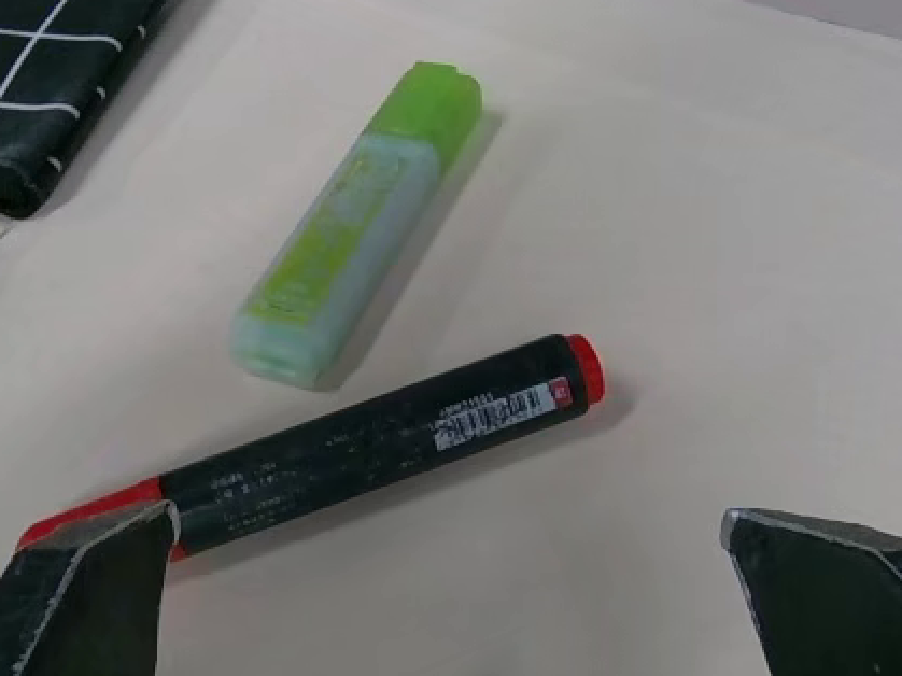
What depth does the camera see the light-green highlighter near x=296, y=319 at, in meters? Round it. Around 0.20 meters.
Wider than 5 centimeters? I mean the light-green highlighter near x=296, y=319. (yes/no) No.
